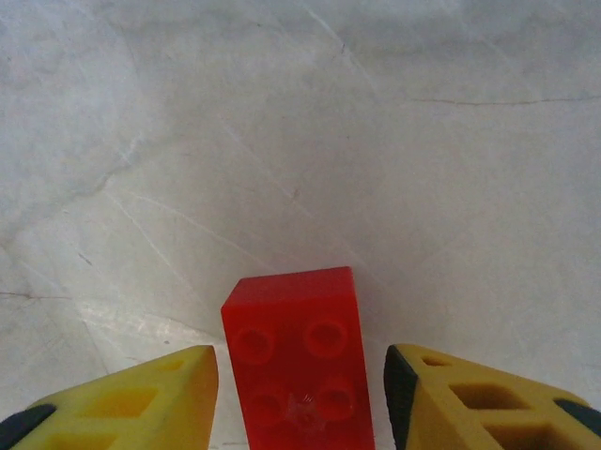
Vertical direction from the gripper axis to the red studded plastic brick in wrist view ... up
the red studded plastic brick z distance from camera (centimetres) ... 8.4
